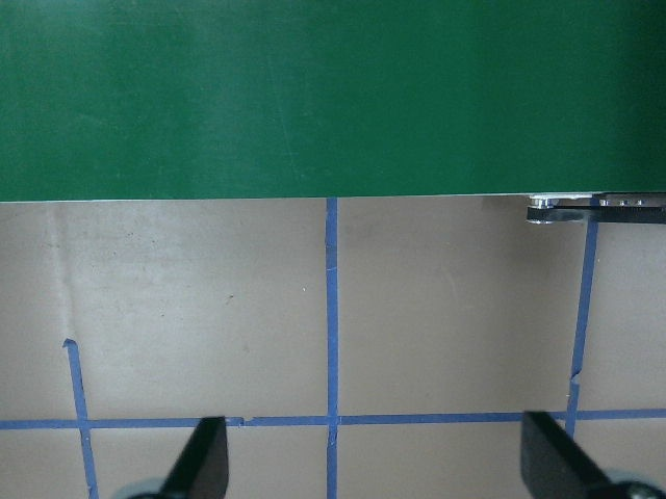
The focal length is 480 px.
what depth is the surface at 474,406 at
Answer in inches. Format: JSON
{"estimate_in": 18.8}
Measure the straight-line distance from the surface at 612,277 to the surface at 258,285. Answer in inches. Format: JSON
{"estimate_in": 13.0}
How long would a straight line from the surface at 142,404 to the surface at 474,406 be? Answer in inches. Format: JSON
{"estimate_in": 12.9}
